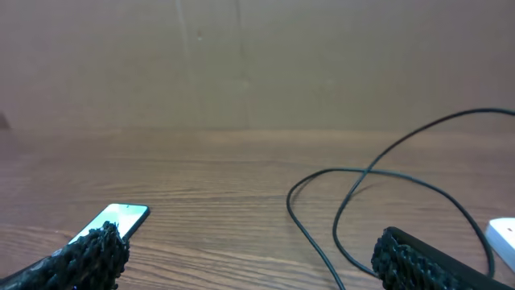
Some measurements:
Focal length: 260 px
Would you need to slide right to line up with the white plug?
[A] No
[B] Yes
[B] Yes
What's the along-axis gap between the gripper tips and the white plug?
[A] 14.1 centimeters
[B] 25.9 centimeters
[A] 14.1 centimeters
